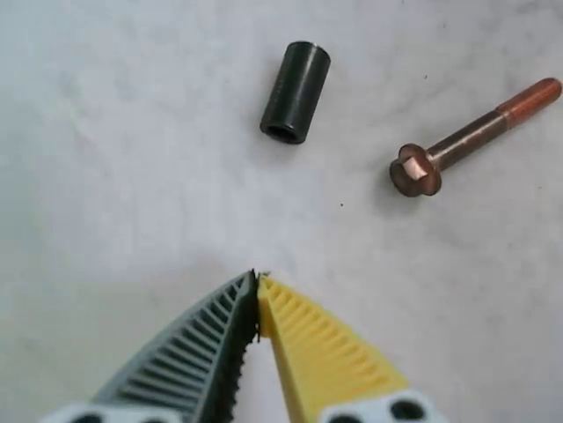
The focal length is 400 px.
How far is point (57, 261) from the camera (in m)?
0.145
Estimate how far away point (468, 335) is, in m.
0.138
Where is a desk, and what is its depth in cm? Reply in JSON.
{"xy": [133, 176], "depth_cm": 15.2}
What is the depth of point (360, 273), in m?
0.143
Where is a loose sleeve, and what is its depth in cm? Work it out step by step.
Pixel: (296, 92)
Opposite edges: (279, 140), (312, 43)
Size in pixels = √((312 - 279)² + (140 - 43)²) = 102 px
Real size ≈ 3.7 cm
Depth = focal length · real size / size in pixels = 400 · 3.7 / 102 = 14.5 cm
